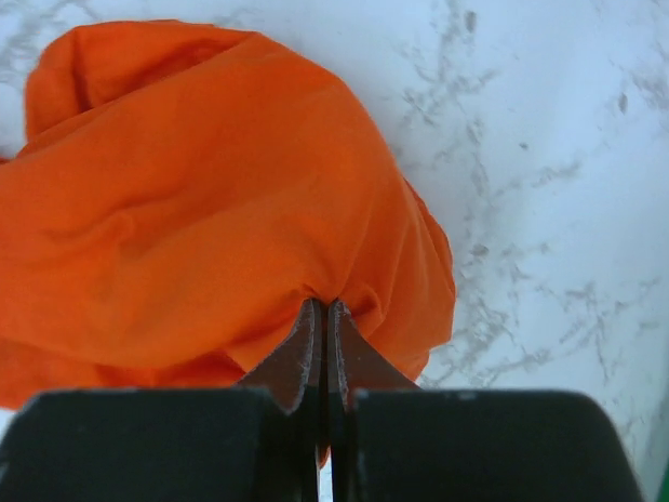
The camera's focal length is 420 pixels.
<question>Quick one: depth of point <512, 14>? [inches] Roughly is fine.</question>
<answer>That's 12 in.</answer>
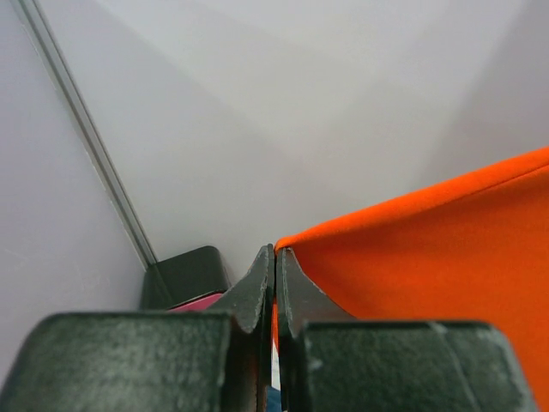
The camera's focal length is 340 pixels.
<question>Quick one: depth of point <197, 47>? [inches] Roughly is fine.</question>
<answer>That's 27 in.</answer>
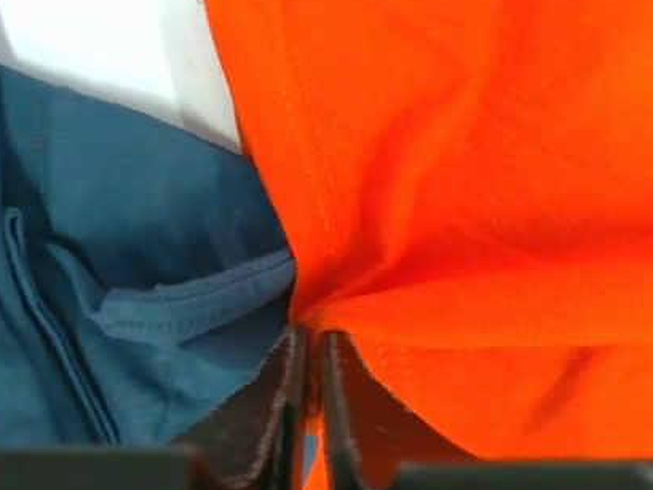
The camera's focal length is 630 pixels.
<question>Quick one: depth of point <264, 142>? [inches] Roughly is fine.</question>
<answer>That's 6 in.</answer>
